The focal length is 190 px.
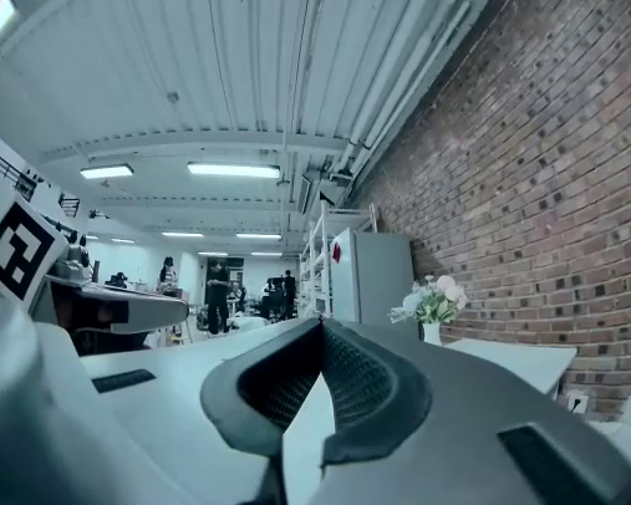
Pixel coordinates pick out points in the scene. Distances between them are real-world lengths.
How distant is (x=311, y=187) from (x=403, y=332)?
2289mm

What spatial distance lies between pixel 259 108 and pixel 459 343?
8.440 feet

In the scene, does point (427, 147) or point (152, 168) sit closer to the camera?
point (427, 147)

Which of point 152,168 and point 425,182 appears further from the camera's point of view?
point 152,168

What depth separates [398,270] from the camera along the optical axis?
1367 mm

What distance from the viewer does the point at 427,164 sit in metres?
1.218

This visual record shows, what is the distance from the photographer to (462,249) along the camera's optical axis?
3.254 ft

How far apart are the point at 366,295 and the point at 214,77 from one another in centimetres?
232.5

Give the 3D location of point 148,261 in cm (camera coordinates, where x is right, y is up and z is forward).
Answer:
(-445.4, -37.5, 413.4)

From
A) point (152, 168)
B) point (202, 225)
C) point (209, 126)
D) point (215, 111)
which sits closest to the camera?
point (215, 111)

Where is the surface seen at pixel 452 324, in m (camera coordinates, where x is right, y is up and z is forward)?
(0.894, -0.498, 1.059)

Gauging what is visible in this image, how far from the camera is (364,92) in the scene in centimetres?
143.9

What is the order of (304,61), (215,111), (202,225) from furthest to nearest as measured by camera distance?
(202,225) > (215,111) > (304,61)

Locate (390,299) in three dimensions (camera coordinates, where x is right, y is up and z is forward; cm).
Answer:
(54.0, -34.9, 131.4)

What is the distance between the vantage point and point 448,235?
1097 millimetres

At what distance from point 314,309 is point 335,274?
0.914m

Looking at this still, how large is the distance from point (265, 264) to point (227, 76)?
3633 mm

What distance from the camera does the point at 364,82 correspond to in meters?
1.330

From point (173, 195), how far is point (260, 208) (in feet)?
6.426

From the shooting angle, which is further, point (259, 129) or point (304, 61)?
point (259, 129)

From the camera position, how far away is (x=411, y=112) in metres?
1.284

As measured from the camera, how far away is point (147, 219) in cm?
393.7

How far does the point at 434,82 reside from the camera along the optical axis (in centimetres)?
93.7
